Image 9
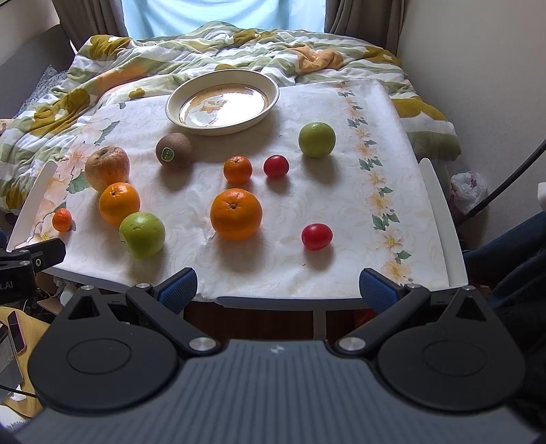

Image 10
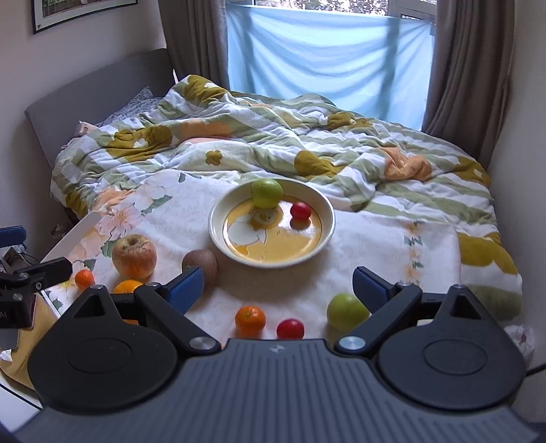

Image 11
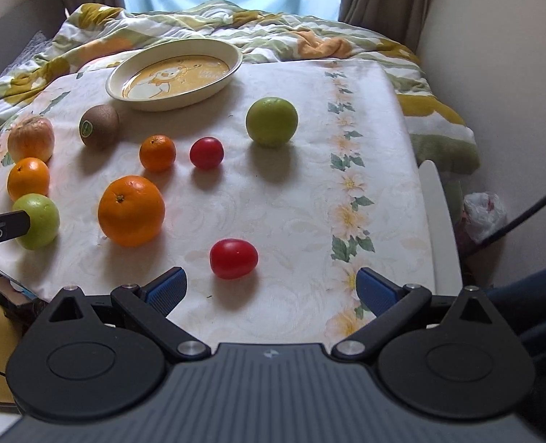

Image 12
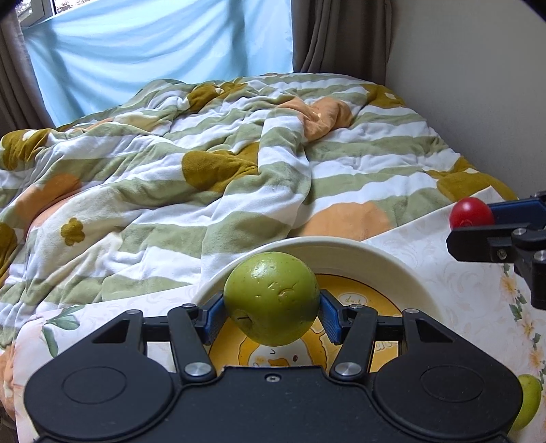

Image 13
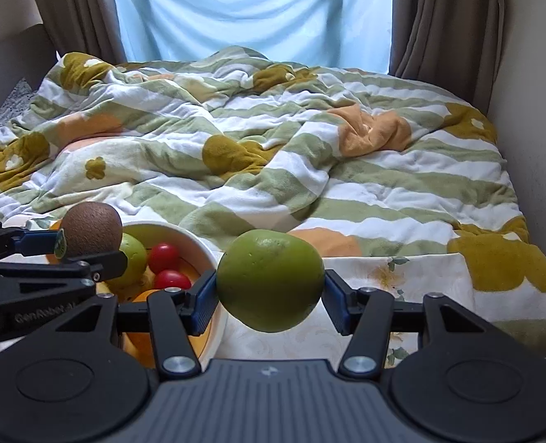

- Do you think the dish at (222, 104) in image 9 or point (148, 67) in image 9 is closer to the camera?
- The dish at (222, 104) in image 9.
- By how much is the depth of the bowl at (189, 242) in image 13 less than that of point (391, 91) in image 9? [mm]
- 503 millimeters.
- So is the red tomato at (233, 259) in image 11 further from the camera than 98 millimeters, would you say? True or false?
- True.
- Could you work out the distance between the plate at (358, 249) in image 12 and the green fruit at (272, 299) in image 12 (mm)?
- Approx. 93 millimeters.
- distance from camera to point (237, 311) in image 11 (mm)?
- Approx. 185 millimeters.
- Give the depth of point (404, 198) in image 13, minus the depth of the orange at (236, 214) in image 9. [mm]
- 345 millimeters.
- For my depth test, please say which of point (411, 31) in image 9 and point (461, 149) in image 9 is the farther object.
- Point (411, 31) in image 9.
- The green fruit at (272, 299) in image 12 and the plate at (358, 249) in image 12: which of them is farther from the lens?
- The plate.
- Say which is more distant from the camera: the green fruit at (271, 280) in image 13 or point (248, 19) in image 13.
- Point (248, 19) in image 13.
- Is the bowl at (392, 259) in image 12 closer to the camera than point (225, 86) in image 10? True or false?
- True.
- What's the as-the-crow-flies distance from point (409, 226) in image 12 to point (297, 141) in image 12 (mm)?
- Approx. 397 millimeters.
